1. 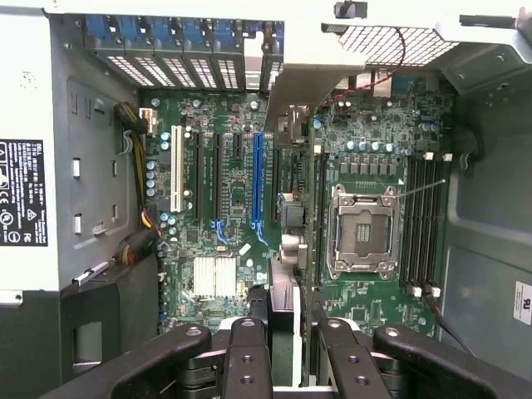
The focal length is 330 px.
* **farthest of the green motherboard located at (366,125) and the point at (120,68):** green motherboard located at (366,125)
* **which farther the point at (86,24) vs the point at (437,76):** point at (437,76)
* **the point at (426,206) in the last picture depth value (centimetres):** 35.1
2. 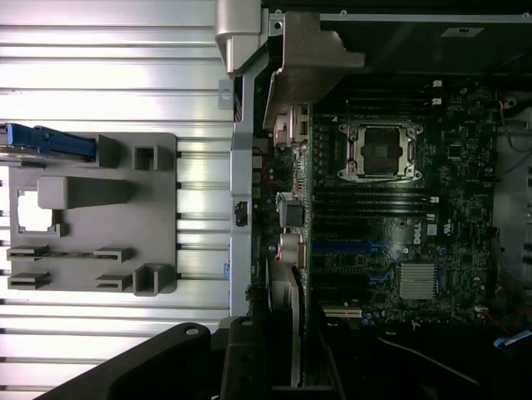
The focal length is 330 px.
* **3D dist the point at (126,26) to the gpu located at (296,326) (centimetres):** 44.3
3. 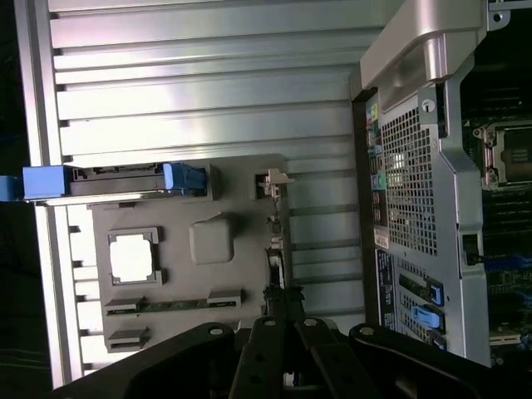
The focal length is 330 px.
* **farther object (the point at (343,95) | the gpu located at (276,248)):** point at (343,95)
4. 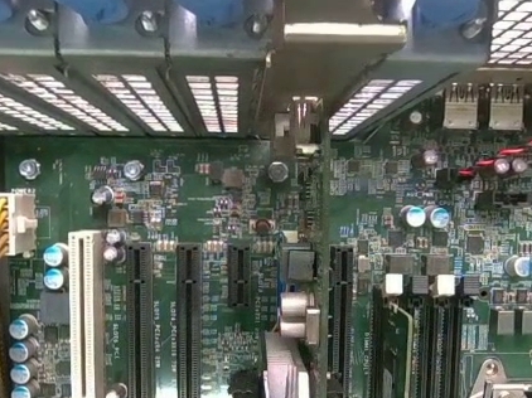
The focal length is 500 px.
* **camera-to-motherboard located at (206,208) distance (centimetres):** 20.3
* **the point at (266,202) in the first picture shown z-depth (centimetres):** 34.4
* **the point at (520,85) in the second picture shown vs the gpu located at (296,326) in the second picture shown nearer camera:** gpu located at (296,326) in the second picture shown
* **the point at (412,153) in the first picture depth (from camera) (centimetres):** 34.6
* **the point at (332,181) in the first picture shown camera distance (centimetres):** 34.6
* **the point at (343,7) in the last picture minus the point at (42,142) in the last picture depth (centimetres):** -11.3
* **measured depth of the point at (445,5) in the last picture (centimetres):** 8.9
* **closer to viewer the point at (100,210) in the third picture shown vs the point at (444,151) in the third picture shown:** point at (444,151) in the third picture shown
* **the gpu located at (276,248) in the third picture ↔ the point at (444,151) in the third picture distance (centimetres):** 15.7
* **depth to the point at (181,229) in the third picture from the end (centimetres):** 42.9
